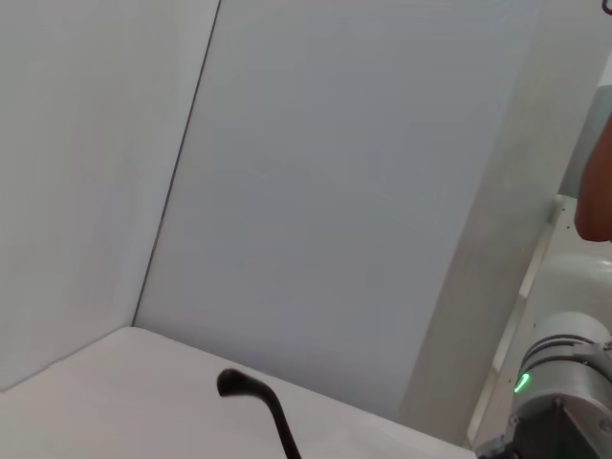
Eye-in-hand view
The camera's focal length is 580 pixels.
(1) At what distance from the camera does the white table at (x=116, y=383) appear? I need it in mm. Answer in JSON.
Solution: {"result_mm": 652}
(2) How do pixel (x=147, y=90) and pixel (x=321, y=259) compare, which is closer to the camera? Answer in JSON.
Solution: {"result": "pixel (x=147, y=90)"}
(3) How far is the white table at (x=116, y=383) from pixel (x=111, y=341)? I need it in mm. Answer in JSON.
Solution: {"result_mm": 105}
